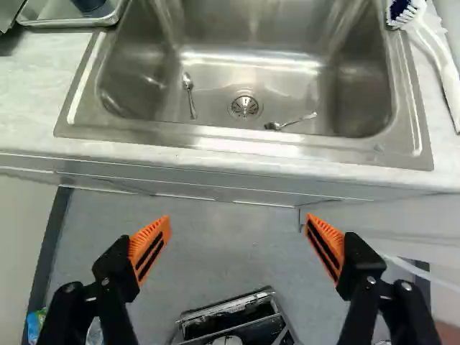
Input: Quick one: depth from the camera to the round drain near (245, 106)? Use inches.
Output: Around 21.1in
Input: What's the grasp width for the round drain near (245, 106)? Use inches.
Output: Around 3.8in
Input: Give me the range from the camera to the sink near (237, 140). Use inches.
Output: Around 10.9in
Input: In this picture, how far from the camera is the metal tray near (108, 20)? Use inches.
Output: Around 13.1in
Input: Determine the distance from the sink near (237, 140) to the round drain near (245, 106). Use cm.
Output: Around 30.6cm
